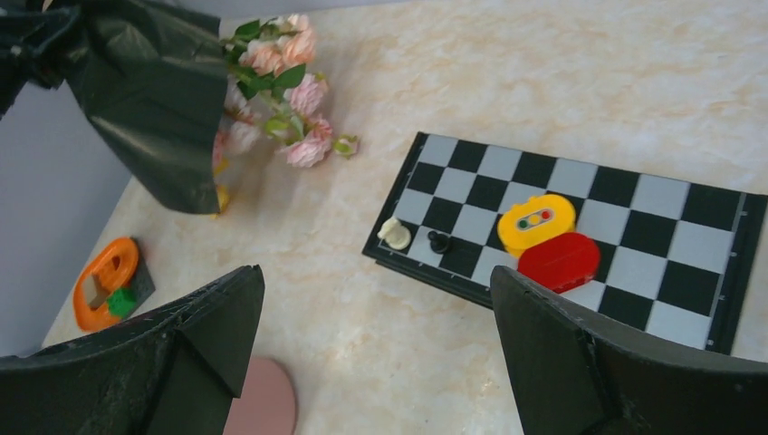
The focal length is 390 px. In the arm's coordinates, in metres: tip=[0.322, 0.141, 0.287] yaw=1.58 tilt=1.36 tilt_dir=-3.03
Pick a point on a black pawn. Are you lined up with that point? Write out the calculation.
Black pawn: pixel (438, 239)
Where the gripper would land if it went straight down: (491, 361)
Offset right in the picture ≈ -0.027 m
Offset up in the picture ≈ 0.105 m
Picture right, in the arm's axes = (cos(yaw), sin(yaw)) = (cos(1.58), sin(1.58)) = (-0.009, 1.000)
Picture up, in the arm's axes = (-sin(yaw), cos(yaw)) = (-1.000, -0.009)
Move = offset right × picture right + offset up × picture up = -0.027 × (-0.009, 1.000) + 0.105 × (-1.000, -0.009) = (-0.105, -0.028) m
New position = tip + move = (0.322, 0.141) + (-0.105, -0.028) = (0.217, 0.113) m
Distance to move = √((-0.105)² + (-0.028)²) = 0.109 m
Lined up (within 0.02 m)? 0.109 ≥ 0.02, so no
